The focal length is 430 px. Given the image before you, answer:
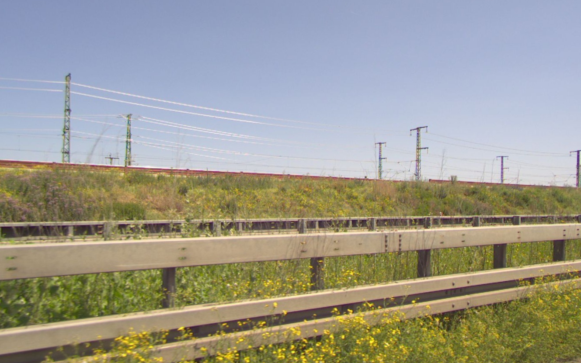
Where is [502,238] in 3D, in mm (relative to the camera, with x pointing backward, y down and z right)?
(-4891, 605, 2329)

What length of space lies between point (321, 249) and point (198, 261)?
1.04 metres

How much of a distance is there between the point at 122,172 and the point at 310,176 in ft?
55.5

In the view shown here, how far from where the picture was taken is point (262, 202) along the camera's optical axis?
30.9 metres

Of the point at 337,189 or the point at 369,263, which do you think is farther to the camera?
the point at 337,189

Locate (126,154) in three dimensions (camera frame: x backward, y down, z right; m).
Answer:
(-66.61, -4.05, -25.96)

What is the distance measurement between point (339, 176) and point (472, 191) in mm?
14658

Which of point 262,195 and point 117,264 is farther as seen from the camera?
point 262,195

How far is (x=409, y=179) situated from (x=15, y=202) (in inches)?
1337

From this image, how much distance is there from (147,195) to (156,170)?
279 inches

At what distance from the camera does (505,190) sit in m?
48.8

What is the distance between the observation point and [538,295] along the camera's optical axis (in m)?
4.43

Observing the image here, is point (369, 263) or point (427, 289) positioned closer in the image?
point (427, 289)

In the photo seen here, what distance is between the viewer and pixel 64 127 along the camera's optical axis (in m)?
40.8

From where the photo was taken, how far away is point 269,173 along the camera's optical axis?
39.7 m

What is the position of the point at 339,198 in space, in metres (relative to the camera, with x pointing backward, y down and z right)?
(-35.21, 1.34, 3.92)

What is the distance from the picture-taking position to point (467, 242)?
15.0ft

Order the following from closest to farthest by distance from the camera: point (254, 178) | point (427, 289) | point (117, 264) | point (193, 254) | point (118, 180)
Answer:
point (117, 264) → point (193, 254) → point (427, 289) → point (118, 180) → point (254, 178)

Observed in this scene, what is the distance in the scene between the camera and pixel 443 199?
4152cm

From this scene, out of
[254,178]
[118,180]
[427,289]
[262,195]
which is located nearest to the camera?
[427,289]

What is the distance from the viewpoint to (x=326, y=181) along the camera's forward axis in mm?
37446

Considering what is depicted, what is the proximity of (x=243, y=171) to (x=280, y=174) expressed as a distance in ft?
11.5

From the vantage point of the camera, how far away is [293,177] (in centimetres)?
3841
